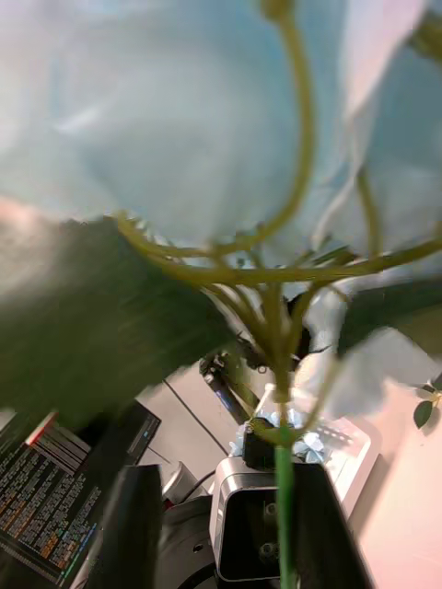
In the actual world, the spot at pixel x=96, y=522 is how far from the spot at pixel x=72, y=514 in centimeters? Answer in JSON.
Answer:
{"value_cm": 12}
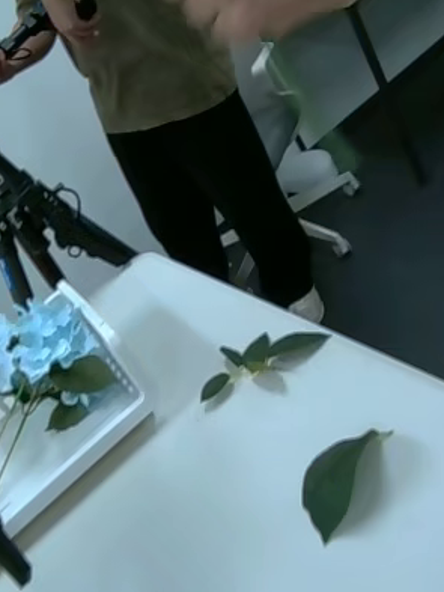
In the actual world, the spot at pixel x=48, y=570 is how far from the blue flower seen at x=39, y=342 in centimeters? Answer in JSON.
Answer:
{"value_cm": 26}
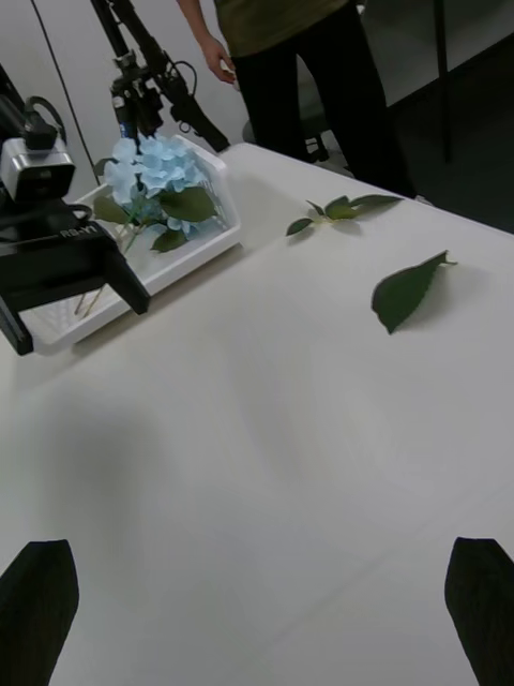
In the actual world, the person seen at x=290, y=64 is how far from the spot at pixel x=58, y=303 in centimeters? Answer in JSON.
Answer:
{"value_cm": 100}
